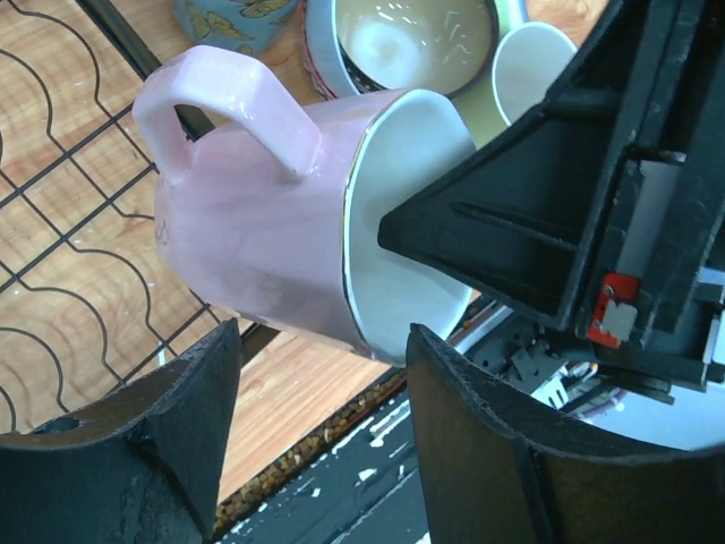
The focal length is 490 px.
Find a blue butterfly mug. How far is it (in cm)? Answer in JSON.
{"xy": [236, 25], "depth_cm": 29.5}
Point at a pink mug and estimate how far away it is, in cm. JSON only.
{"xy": [280, 189], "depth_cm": 13.2}
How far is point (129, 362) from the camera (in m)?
0.32
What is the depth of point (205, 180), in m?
0.16
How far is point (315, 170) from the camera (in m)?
0.12
